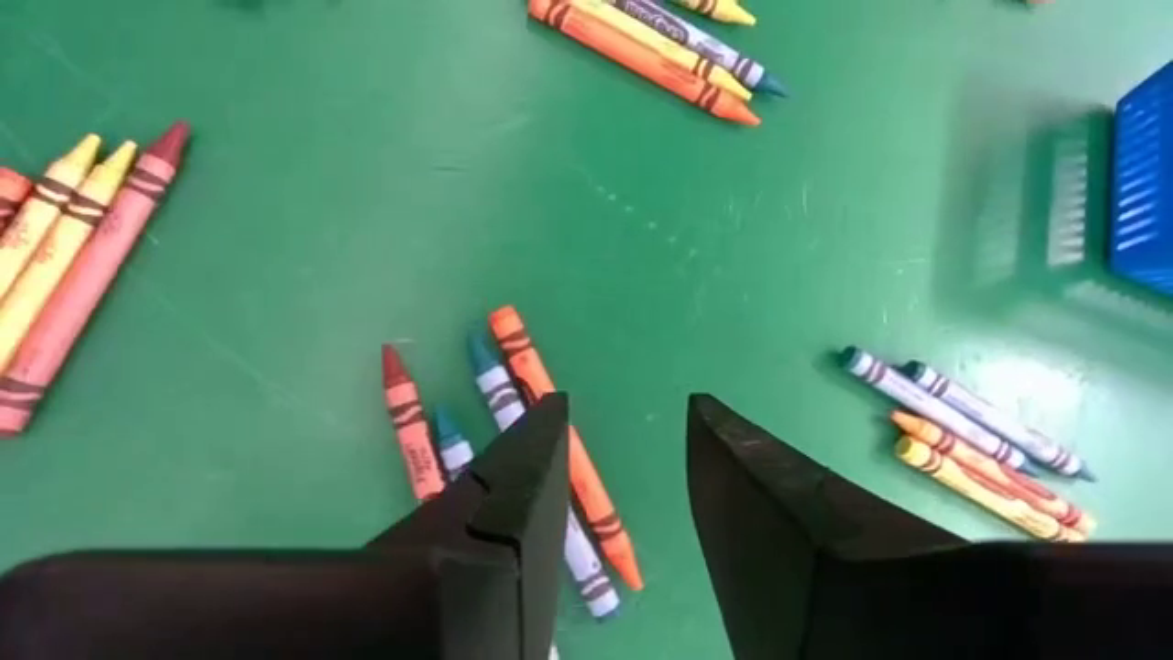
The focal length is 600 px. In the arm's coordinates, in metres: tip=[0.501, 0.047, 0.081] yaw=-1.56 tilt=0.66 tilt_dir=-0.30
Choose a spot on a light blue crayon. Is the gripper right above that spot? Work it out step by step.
Light blue crayon: at (726, 57)
Spot straight below the gripper: (558, 449)
Error right in the image ≈ 0.059 m
Error up in the image ≈ 0.140 m
Image right, in the arm's axes = (cos(yaw), sin(yaw)) = (cos(-1.56), sin(-1.56)) = (0.011, -1.000)
Image up, in the arm's axes = (-sin(yaw), cos(yaw)) = (1.000, 0.011)
Move = error right × image right + error up × image up = 0.059 × (0.011, -1.000) + 0.140 × (1.000, 0.011) = (0.141, -0.057) m
Goal = tip + move = (0.501, 0.047) + (0.141, -0.057) = (0.642, -0.010) m
Length of the move = √(0.141² + (-0.057)²) = 0.152 m
Lined up (within 0.02 m)? 0.152 ≥ 0.02, so no
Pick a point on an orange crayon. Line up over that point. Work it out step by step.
Orange crayon: at (526, 367)
Spot straight below the gripper: (558, 449)
Error right in the image ≈ -0.012 m
Error up in the image ≈ 0.023 m
Image right, in the arm's axes = (cos(yaw), sin(yaw)) = (cos(-1.56), sin(-1.56)) = (0.011, -1.000)
Image up, in the arm's axes = (-sin(yaw), cos(yaw)) = (1.000, 0.011)
Move = error right × image right + error up × image up = -0.012 × (0.011, -1.000) + 0.023 × (1.000, 0.011) = (0.023, 0.012) m
Goal = tip + move = (0.501, 0.047) + (0.023, 0.012) = (0.524, 0.059) m
Length of the move = √(0.023² + 0.012²) = 0.026 m
Lined up before the move (within 0.02 m)? 0.026 ≥ 0.02, so no
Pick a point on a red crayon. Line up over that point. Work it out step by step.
Red crayon: at (43, 354)
Spot straight below the gripper: (558, 449)
Error right in the image ≈ -0.133 m
Error up in the image ≈ 0.020 m
Image right, in the arm's axes = (cos(yaw), sin(yaw)) = (cos(-1.56), sin(-1.56)) = (0.011, -1.000)
Image up, in the arm's axes = (-sin(yaw), cos(yaw)) = (1.000, 0.011)
Move = error right × image right + error up × image up = -0.133 × (0.011, -1.000) + 0.020 × (1.000, 0.011) = (0.019, 0.133) m
Goal = tip + move = (0.501, 0.047) + (0.019, 0.133) = (0.520, 0.180) m
Length of the move = √(0.019² + 0.133²) = 0.134 m
Lined up before the move (within 0.02 m)? 0.134 ≥ 0.02, so no
